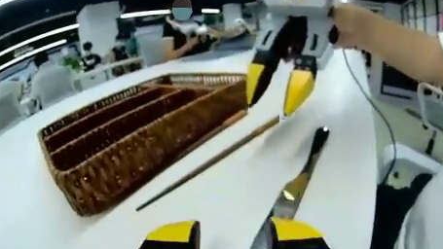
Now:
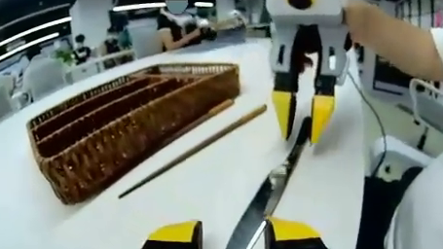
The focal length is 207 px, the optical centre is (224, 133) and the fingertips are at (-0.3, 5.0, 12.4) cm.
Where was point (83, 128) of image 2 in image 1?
[97, 140]
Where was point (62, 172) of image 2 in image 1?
[78, 184]
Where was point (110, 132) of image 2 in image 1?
[126, 145]
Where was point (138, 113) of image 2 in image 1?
[154, 126]
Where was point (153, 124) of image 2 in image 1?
[169, 137]
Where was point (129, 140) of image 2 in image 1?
[147, 153]
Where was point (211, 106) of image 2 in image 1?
[225, 117]
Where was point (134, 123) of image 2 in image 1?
[150, 135]
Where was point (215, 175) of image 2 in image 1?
[232, 188]
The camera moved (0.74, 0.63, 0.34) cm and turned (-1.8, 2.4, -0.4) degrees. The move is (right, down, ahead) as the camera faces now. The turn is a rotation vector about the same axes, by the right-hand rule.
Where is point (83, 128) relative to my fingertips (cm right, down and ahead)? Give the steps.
Same point in image 1: (97, 140)
Lens distortion: too large to triangulate
Depth: about 22.5 cm
Right of the camera: about -18.5 cm
Down from the camera: about -0.7 cm
Offset = (right, down, depth) - fingertips = (-18.5, -0.7, 22.5) - (-0.3, 5.0, 12.4) = (-18.2, -5.7, 10.1) cm
Between the fingers? no
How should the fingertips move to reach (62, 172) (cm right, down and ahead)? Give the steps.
Same point in image 1: (78, 184)
Lens distortion: too large to triangulate
Depth: about 13.6 cm
Right of the camera: about -14.0 cm
Down from the camera: about 3.4 cm
Offset = (right, down, depth) - fingertips = (-14.0, 3.4, 13.6) - (-0.3, 5.0, 12.4) = (-13.7, -1.6, 1.2) cm
Between the fingers? no
